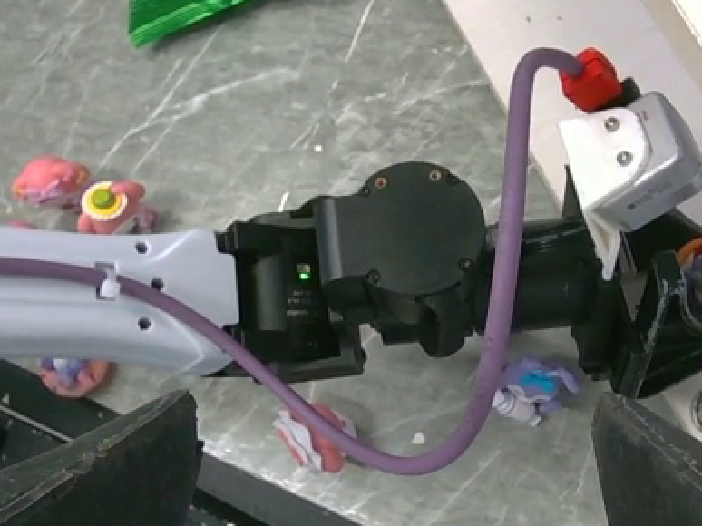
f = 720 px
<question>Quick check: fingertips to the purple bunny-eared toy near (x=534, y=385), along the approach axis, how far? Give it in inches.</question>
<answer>7.0 inches.</answer>
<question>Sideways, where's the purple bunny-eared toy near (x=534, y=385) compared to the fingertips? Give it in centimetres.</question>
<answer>Right by 7.6 centimetres.</answer>
